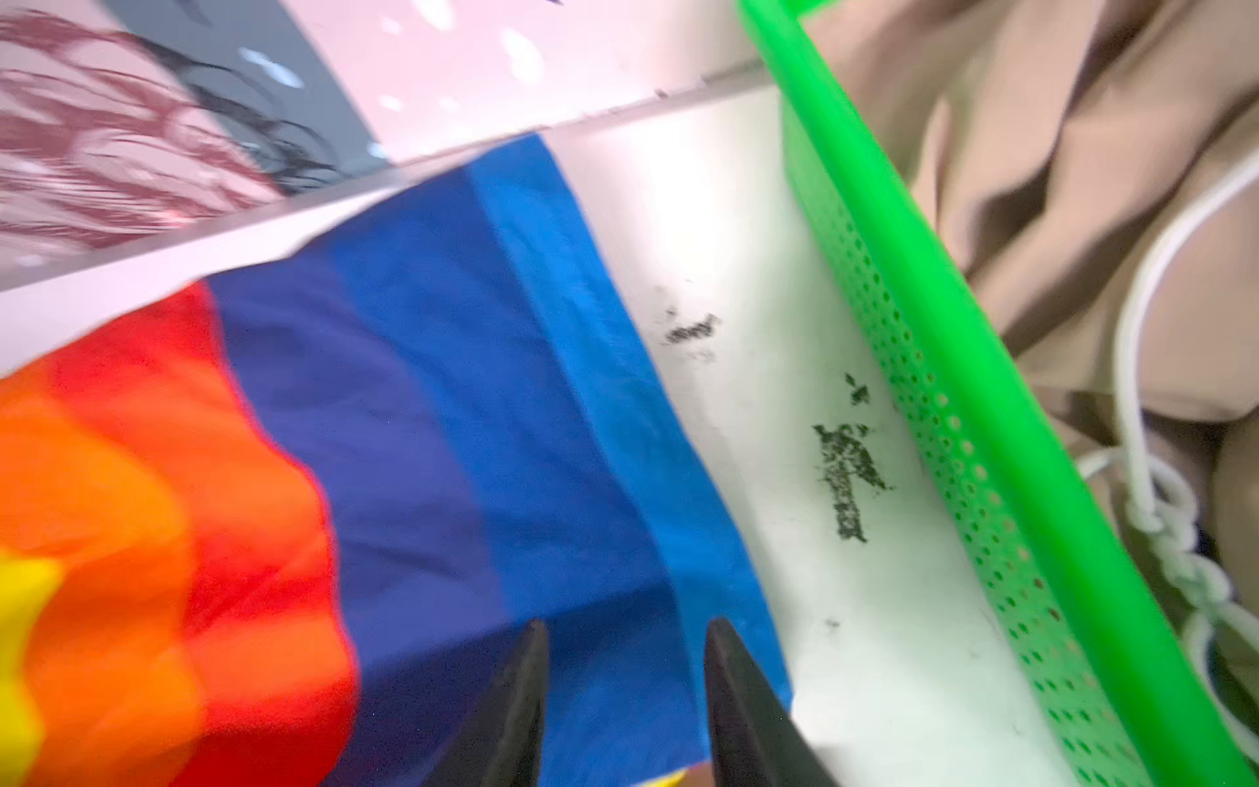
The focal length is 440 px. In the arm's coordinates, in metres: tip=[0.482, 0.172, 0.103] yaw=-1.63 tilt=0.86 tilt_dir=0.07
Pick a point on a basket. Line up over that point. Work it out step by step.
Basket: pixel (1130, 711)
Going straight down, the gripper lands at: (655, 611)
Gap right in the image ≈ 0.093 m
Gap up in the image ≈ -0.010 m
Image right, in the arm's axes = (cos(yaw), sin(yaw)) = (cos(-1.63), sin(-1.63)) = (-0.059, -0.998)
Image up, in the arm's axes = (-sin(yaw), cos(yaw)) = (0.998, -0.059)
Move = gap right · image right + gap up · image up = 0.093 · (-0.059, -0.998) + (-0.010) · (0.998, -0.059) = (-0.015, -0.092) m
Goal = tip + move = (0.482, 0.172) + (-0.015, -0.092) = (0.467, 0.080) m
Distance to move = √((-0.015)² + (-0.092)²) = 0.093 m
Lined up before the move (within 0.02 m)? 0.093 ≥ 0.02, so no
